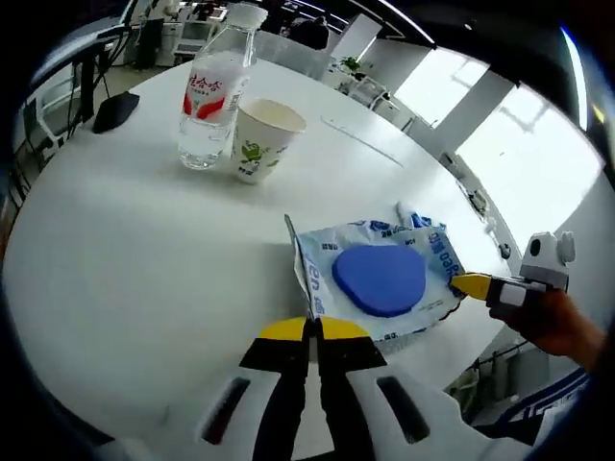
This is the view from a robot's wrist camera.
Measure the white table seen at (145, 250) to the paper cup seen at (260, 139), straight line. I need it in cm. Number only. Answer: 13.9
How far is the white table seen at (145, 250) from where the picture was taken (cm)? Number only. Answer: 12.1
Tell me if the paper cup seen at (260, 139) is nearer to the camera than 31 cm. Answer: yep
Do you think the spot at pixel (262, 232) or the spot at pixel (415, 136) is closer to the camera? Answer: spot at pixel (262, 232)
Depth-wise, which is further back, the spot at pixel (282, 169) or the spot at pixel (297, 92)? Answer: spot at pixel (297, 92)
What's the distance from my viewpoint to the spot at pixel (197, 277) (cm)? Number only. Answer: 13.6
